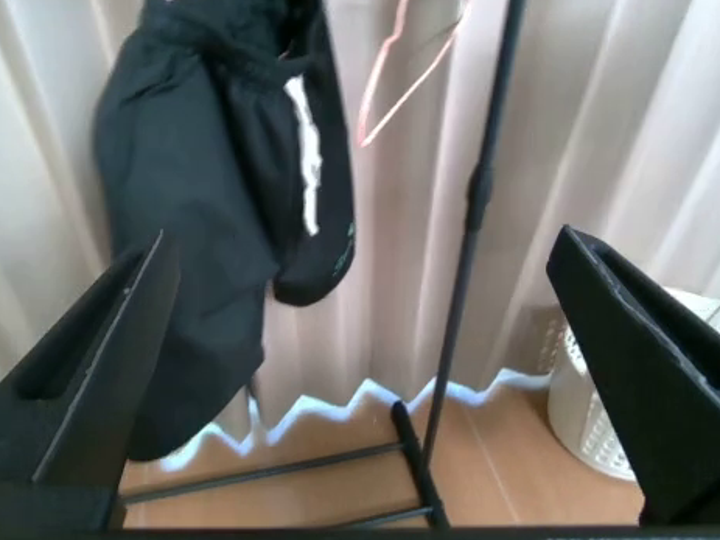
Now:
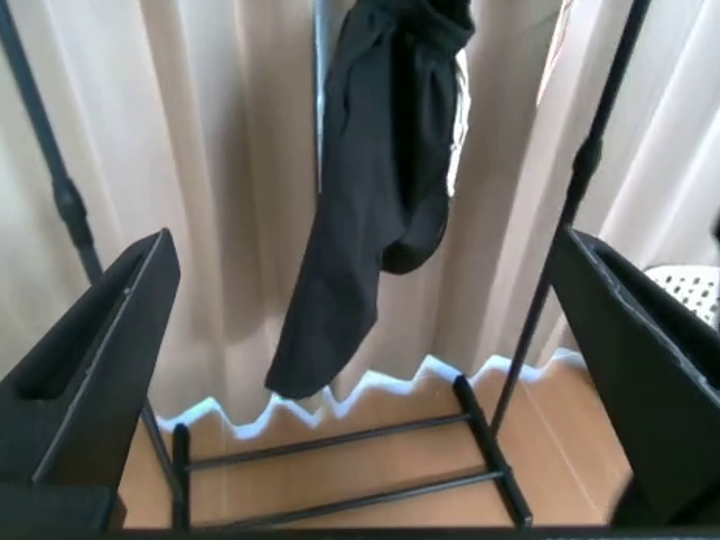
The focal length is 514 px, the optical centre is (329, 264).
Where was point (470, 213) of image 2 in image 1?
[394, 237]
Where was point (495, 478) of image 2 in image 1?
[426, 513]
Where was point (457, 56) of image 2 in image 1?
[288, 87]
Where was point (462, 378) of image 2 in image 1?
[400, 404]
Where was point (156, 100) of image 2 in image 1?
[18, 125]
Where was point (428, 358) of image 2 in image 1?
[366, 382]
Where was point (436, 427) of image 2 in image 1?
[370, 457]
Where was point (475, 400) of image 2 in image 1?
[411, 428]
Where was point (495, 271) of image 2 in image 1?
[420, 296]
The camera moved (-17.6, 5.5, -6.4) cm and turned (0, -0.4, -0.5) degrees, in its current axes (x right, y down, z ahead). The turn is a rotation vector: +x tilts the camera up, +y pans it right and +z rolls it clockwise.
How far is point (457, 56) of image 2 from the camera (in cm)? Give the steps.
Same point in image 1: (288, 87)
Lens distortion: small
Corrected for the turn = (288, 87) rotated by (0, 0.4, 0.5) degrees = (293, 87)
Disparity in x = 293 - 457 = -164 px
Pixels from centre = 293 - 329 = -36 px
Depth = (focal length * move right - pixels from centre * move ahead) / disparity = (514 * (-17.6) - (-36) * (-6.4)) / (-164) = (-9046.4 - 230.4) / (-164) = -9276.8 / (-164) = 56.6 cm
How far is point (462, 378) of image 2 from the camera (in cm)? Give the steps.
Same point in image 1: (400, 404)
Lens distortion: small
Corrected for the turn = (400, 404) rotated by (0, 0.4, 0.5) degrees = (402, 405)
Disparity in x = 402 - 462 = -60 px
Pixels from centre = 402 - 329 = 73 px
Depth = (focal length * move right - pixels from centre * move ahead) / disparity = (514 * (-17.6) - 73 * (-6.4)) / (-60) = (-9046.4 - (-467.2)) / (-60) = -8579.2 / (-60) = 143.0 cm
